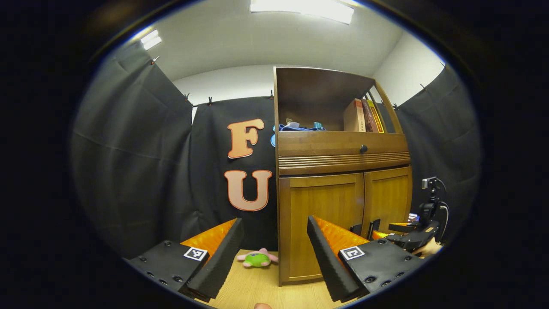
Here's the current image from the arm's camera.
Depth-wise, which is further back, pixel (195,231) or pixel (322,206)?
Pixel (195,231)
Depth estimate for pixel (357,84), please.
Approx. 61.5 centimetres
Looking at this photo, what's the depth of pixel (233,140)?
Approx. 95.1 centimetres
How far off is pixel (230,171) from whoever took this picture?
Approx. 88.2 centimetres
